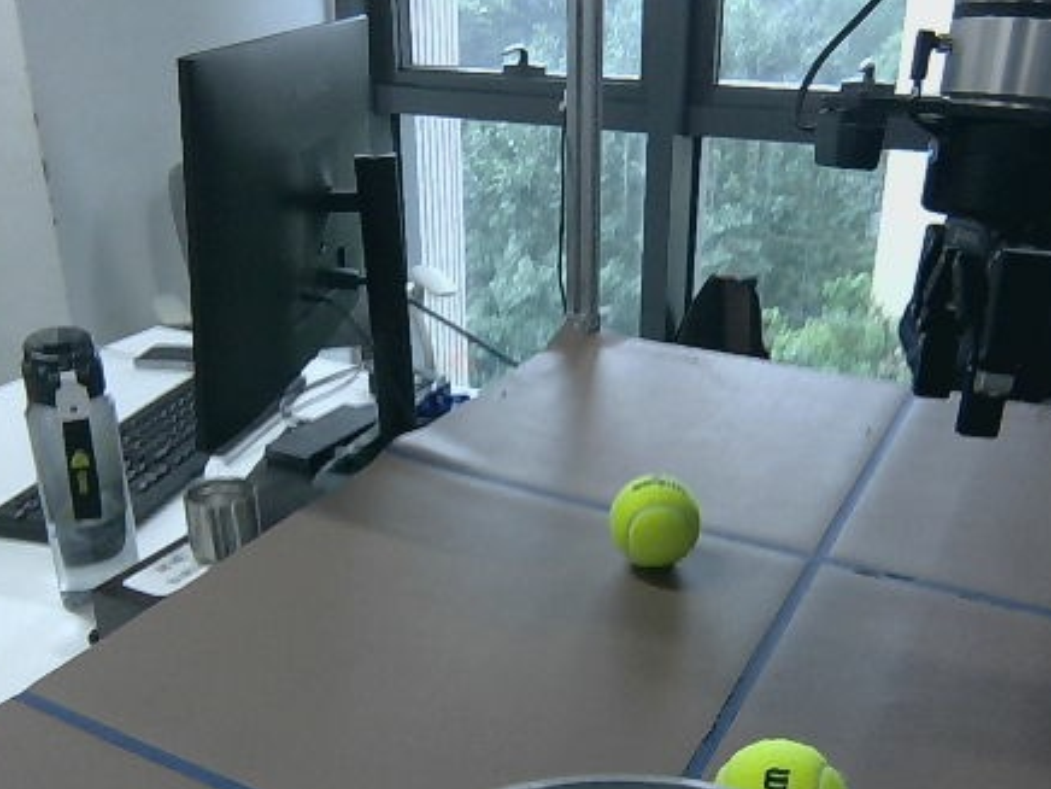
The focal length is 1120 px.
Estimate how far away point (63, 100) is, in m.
2.105
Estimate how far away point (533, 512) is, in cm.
92.4
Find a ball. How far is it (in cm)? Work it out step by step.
Position in the image: (656, 519)
Edge pixels: (622, 489), (685, 552)
Apparent size = √((685 - 622)² + (552 - 489)²) = 89 px
True size ≈ 6.5 cm
Depth = focal length · true size / apparent size = 1120 · 6.5 / 89 = 81.8 cm
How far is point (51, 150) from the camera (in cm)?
210.0
